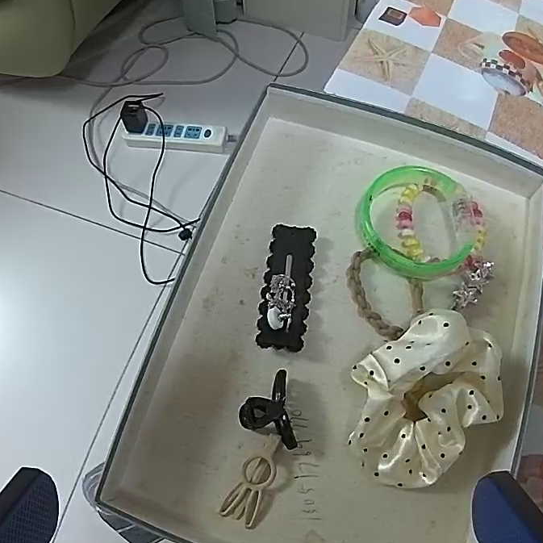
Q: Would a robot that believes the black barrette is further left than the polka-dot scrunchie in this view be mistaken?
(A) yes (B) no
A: B
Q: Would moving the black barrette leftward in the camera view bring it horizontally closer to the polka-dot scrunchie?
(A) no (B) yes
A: A
